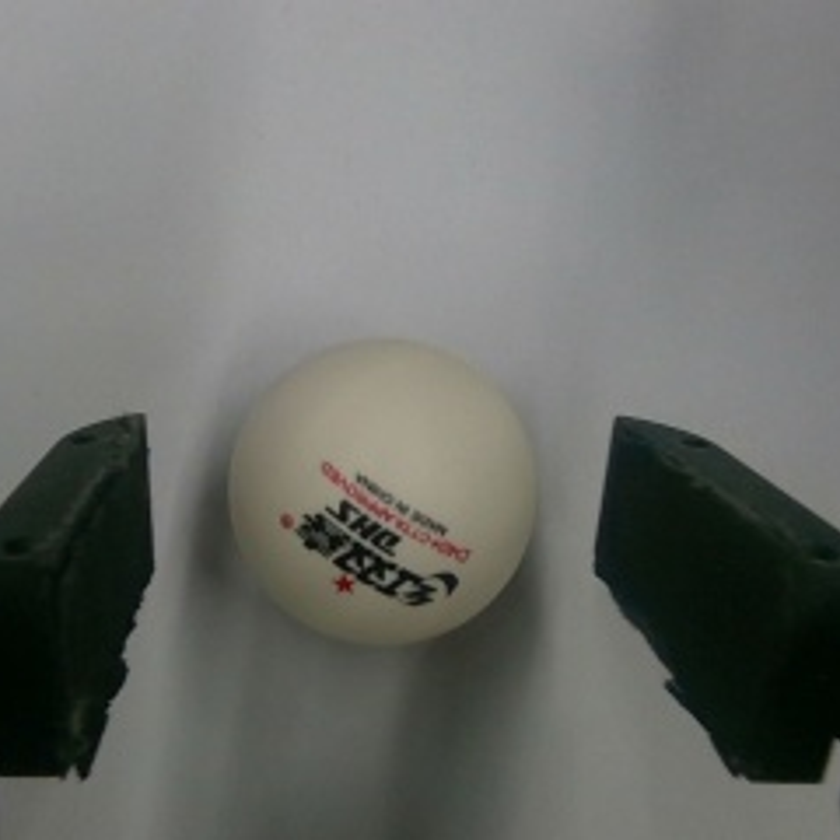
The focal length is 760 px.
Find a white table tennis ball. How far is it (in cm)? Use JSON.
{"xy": [379, 467], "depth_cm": 7.6}
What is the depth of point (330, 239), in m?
0.134
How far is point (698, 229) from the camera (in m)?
0.132
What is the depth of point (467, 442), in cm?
7.8
